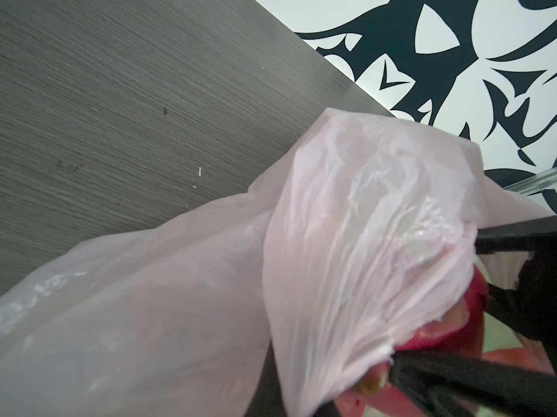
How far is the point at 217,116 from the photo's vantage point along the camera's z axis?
0.930ft

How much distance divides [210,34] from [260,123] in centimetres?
14.6

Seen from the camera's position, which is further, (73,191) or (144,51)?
(144,51)

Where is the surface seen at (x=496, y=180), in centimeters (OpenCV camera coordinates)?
(71.9, -8.5, 73.0)

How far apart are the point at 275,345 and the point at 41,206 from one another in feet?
0.653

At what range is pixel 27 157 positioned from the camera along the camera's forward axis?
0.180 m

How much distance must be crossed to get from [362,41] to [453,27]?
0.174 meters

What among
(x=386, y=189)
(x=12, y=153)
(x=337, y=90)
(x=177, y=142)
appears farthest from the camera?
(x=337, y=90)

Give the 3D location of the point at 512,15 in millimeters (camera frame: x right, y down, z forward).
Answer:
(443, -343, 406)

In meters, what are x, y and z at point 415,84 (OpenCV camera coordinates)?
(0.329, -0.279, 0.535)

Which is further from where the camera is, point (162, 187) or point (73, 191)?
point (162, 187)

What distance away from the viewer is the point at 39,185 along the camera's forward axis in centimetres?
17.8

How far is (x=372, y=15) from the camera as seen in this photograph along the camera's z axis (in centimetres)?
44.3

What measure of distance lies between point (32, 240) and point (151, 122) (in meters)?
0.130

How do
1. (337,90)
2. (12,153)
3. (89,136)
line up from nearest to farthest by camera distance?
(12,153), (89,136), (337,90)

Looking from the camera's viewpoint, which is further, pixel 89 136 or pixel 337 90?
pixel 337 90

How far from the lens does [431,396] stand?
83mm

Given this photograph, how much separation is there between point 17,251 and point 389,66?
0.642m

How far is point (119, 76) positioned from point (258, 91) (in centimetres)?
16.9

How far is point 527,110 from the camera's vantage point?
21.31 inches

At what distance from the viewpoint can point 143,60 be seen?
10.23 inches

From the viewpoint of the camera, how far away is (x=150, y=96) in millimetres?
248

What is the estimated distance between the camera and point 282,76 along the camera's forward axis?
38.2 centimetres
